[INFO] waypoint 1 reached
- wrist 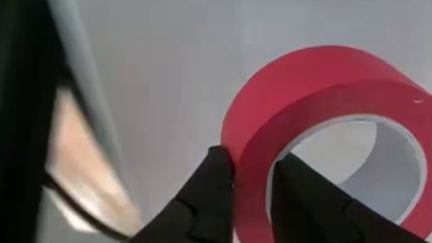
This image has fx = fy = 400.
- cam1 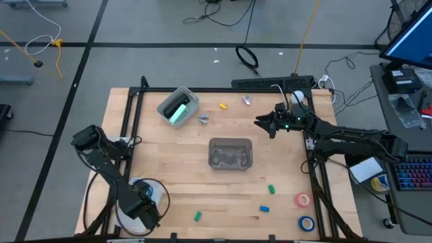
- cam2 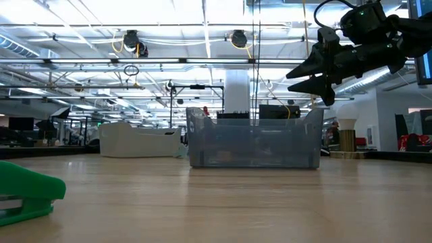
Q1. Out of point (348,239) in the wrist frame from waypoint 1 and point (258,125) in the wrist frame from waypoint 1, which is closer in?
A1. point (348,239) in the wrist frame from waypoint 1

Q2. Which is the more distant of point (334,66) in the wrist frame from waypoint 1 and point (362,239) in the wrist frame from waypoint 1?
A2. point (334,66) in the wrist frame from waypoint 1

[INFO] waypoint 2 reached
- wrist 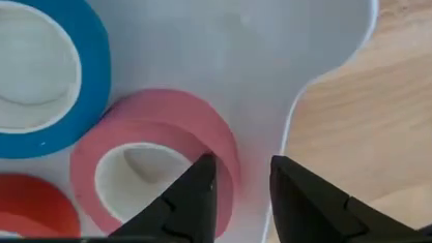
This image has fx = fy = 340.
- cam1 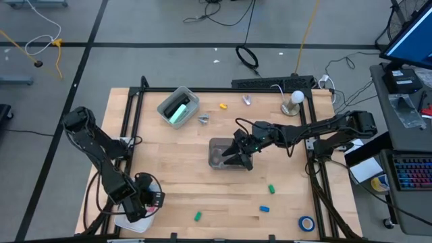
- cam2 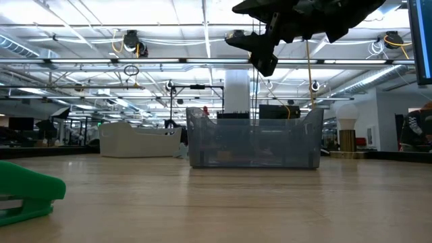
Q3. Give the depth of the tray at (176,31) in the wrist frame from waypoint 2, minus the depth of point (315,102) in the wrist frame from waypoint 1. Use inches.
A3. 1.9

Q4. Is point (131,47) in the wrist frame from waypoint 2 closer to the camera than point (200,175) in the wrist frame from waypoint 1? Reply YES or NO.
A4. NO

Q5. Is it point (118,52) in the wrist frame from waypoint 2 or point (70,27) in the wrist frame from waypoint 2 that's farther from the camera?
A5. point (118,52) in the wrist frame from waypoint 2

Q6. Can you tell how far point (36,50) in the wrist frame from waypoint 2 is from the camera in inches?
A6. 5.0

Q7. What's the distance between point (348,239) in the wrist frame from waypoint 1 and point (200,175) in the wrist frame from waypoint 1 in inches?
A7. 1.4

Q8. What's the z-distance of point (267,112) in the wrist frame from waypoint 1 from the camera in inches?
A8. 3.8

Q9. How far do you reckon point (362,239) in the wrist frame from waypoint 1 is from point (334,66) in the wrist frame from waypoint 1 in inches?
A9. 2.0

